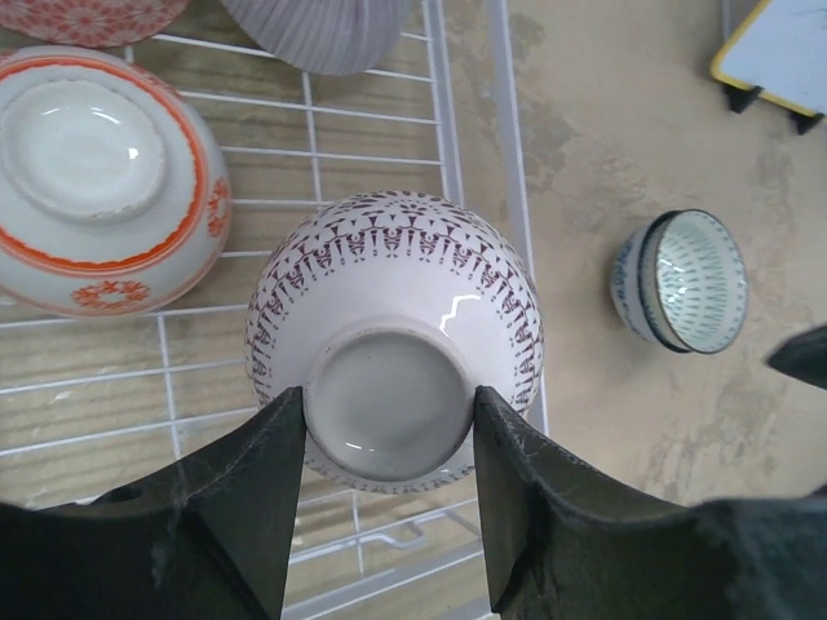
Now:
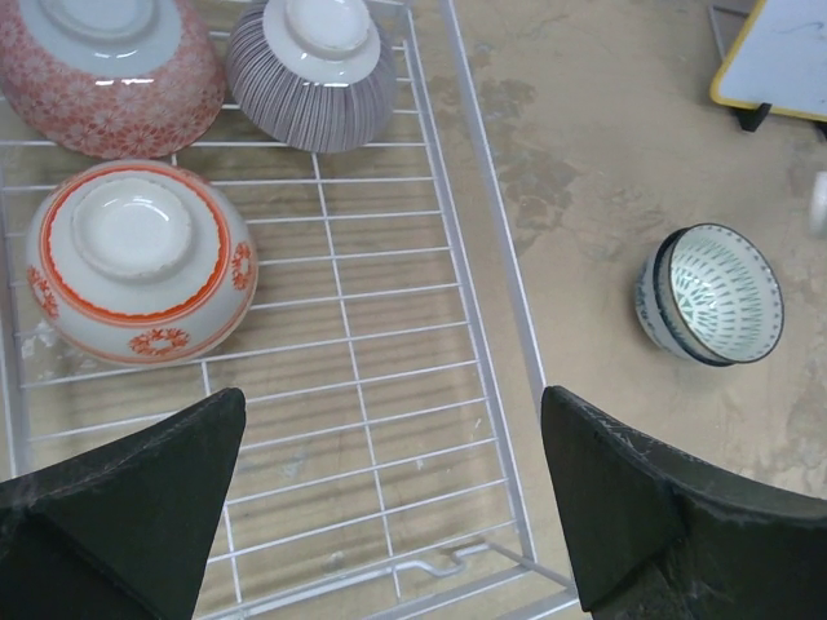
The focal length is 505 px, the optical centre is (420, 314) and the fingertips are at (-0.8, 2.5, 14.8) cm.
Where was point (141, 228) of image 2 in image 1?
[98, 154]
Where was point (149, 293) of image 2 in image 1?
[104, 238]
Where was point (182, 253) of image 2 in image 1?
[152, 193]
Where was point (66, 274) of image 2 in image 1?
out of view
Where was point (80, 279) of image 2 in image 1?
[9, 212]
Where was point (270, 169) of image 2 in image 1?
[243, 80]
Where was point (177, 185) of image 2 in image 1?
[144, 97]
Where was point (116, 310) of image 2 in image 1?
[58, 255]
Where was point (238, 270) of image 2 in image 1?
[214, 214]
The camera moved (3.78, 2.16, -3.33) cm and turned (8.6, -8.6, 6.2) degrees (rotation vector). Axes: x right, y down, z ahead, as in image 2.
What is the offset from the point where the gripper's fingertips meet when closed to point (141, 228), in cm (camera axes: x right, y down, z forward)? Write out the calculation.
Same point in image 1: (98, 154)
Lens distortion: small
Corrected for the turn = (98, 154) rotated by (-8.6, 8.6, -6.2) degrees = (194, 271)
Parallax in x = 194 - 141 = 53 px
Pixels from centre = 194 - 420 = -226 px
Depth = (focal length × move right - pixels from centre × move ahead) / parallax = (505 × 3.78 - (-226) × (-3.33)) / 53 = (1908.9 - 752.58) / 53 = 1156.32 / 53 = 21.8 cm
Right of the camera = (x - centre x) × depth / focal length = (141 - 420) × 21.8 / 505 = -12.0 cm
Down from the camera = (y - centre y) × depth / focal length = (228 - 314) × 21.8 / 505 = -3.7 cm
Offset = (right, down, depth) - fingertips = (-12.0, -3.7, 21.8) - (-0.8, 2.5, 14.8) = (-11.2, -6.2, 7.0) cm
Between the fingers? no
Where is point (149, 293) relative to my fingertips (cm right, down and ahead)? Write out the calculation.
Same point in image 1: (104, 238)
Lens distortion: small
Corrected for the turn = (104, 238) rotated by (-8.6, 8.6, -6.2) degrees = (201, 345)
Parallax in x = 201 - 149 = 52 px
Pixels from centre = 201 - 420 = -219 px
Depth = (focal length × move right - pixels from centre × move ahead) / parallax = (505 × 3.78 - (-219) × (-3.33)) / 52 = (1908.9 - 729.27) / 52 = 1179.63 / 52 = 22.7 cm
Right of the camera = (x - centre x) × depth / focal length = (149 - 420) × 22.7 / 505 = -12.2 cm
Down from the camera = (y - centre y) × depth / focal length = (293 - 314) × 22.7 / 505 = -0.9 cm
Offset = (right, down, depth) - fingertips = (-12.2, -0.9, 22.7) - (-0.8, 2.5, 14.8) = (-11.4, -3.4, 7.9) cm
Between the fingers? no
